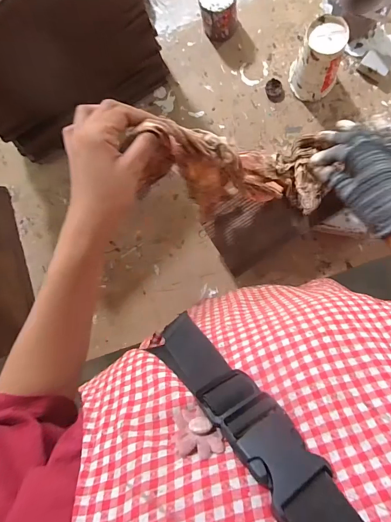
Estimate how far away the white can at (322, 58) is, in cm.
54.8
